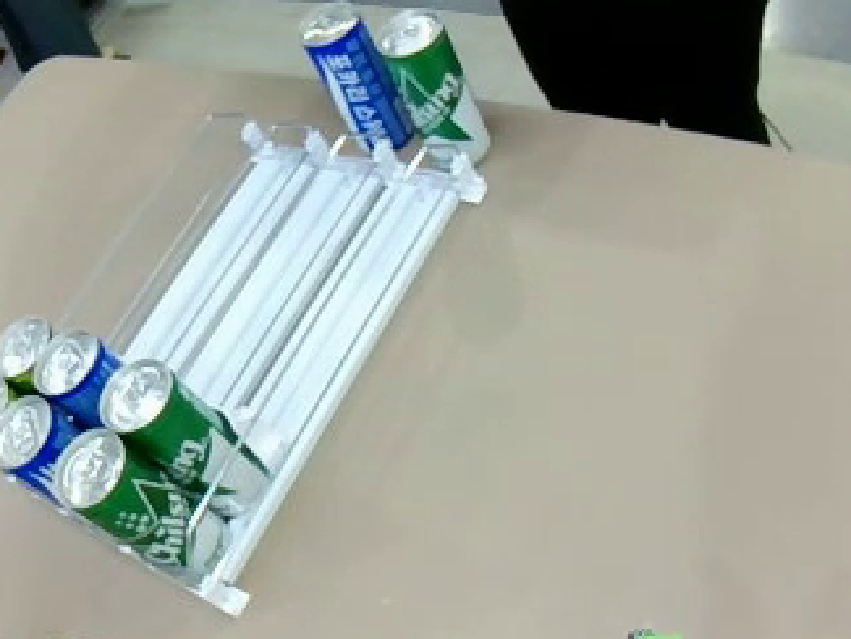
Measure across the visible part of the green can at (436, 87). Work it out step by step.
True size ~ 5.0 cm
Opposite edges: (406, 102), (465, 74)
Apparent size = sqrt((465 - 406)**2 + (102 - 74)**2) = 65 px
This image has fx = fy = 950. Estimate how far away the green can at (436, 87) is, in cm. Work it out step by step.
Depth = focal length * true size / apparent size = 950 * 5.0 / 65 = 73.1 cm
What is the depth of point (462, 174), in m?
0.724
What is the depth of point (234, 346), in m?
0.747
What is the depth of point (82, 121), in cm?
103.0
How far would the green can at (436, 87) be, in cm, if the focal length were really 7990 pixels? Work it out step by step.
Depth = focal length * true size / apparent size = 7990 * 5.0 / 65 = 614.6 cm
